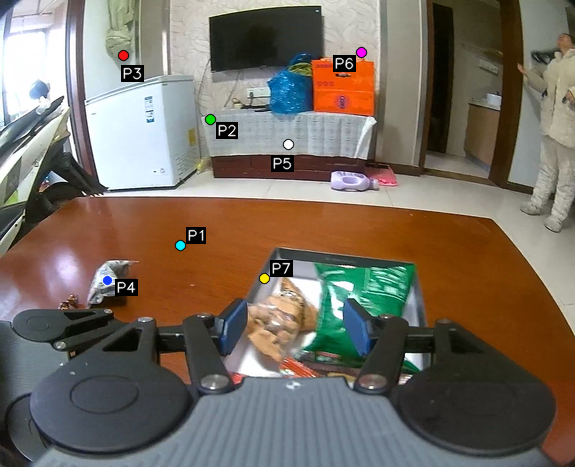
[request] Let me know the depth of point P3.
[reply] 1.86 m
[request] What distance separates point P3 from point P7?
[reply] 3.00 m
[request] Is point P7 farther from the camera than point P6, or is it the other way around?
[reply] point P6
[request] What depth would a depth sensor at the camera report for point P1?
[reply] 0.42 m
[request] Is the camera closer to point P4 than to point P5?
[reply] yes
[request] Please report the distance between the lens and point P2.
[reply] 1.86 m
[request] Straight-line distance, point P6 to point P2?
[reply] 1.36 m
